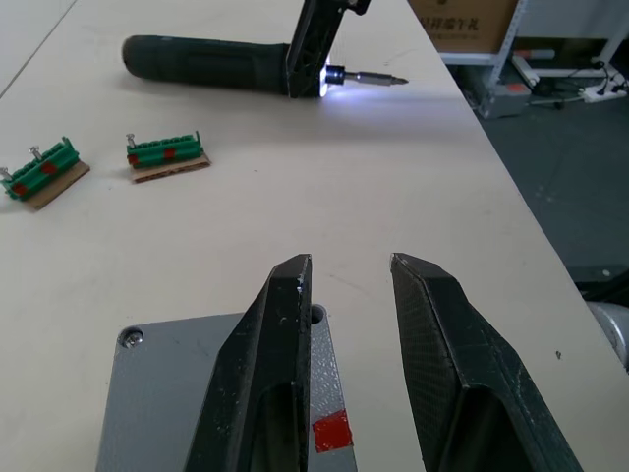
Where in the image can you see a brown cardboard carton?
[462, 15]

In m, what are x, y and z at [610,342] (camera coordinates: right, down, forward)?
(0.151, 0.056, 0.195)

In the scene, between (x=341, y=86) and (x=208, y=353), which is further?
(x=341, y=86)

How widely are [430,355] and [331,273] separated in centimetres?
14.6

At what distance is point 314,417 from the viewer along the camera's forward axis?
0.379ft

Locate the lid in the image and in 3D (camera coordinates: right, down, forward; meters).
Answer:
(178, 394), at (-0.043, 0.050, 0.119)

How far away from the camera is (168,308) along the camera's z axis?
0.651 ft

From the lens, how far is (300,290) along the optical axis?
7.4 centimetres

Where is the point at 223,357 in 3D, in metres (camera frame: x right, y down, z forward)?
(-0.016, 0.021, 0.065)

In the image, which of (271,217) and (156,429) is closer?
(156,429)

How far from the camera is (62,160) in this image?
24.7 centimetres

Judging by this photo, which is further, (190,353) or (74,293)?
(74,293)

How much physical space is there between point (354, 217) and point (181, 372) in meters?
0.148

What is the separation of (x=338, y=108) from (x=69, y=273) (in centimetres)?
22.5

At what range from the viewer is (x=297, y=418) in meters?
0.060

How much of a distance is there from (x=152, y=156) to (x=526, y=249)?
24.3 centimetres

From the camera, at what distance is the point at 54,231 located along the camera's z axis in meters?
0.230

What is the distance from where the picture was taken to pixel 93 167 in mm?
266

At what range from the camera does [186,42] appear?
0.301 m
